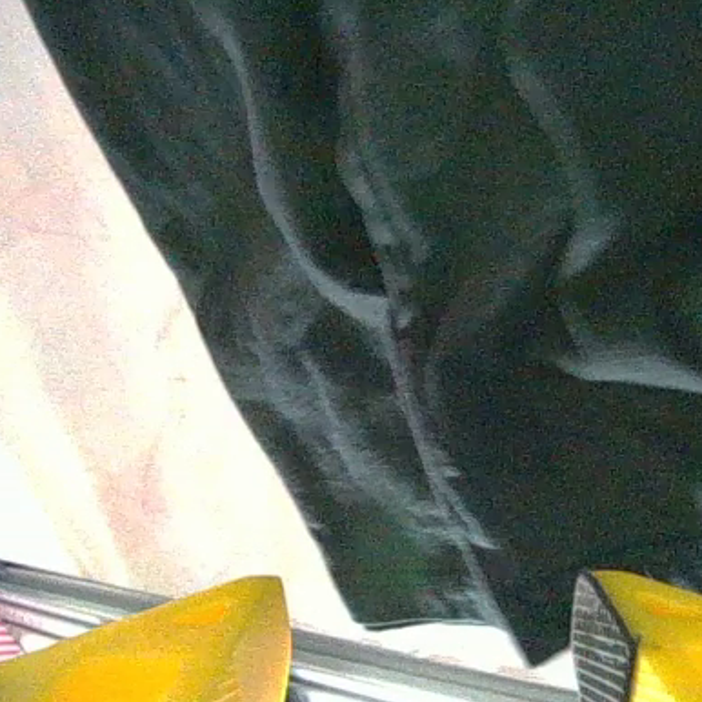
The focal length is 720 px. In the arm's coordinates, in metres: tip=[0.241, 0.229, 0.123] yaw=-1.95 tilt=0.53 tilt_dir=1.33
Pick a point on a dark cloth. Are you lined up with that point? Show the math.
Dark cloth: at (473, 170)
Going straight down, the gripper lands at: (646, 291)
Offset right in the picture ≈ -0.049 m
Offset up in the picture ≈ 0.023 m
Picture right, in the arm's axes = (cos(yaw), sin(yaw)) = (cos(-1.95), sin(-1.95)) = (-0.370, -0.929)
Picture up, in the arm's axes = (-sin(yaw), cos(yaw)) = (0.929, -0.370)
Move = offset right * picture right + offset up * picture up = -0.049 * (-0.370, -0.929) + 0.023 * (0.929, -0.370) = (0.039, 0.037) m
Target = tip + move = (0.241, 0.229) + (0.039, 0.037) = (0.280, 0.266) m
Length of the move = sqrt(0.039^2 + 0.037^2) = 0.054 m
Lined up (within 0.02 m)? 0.054 >= 0.02, so no
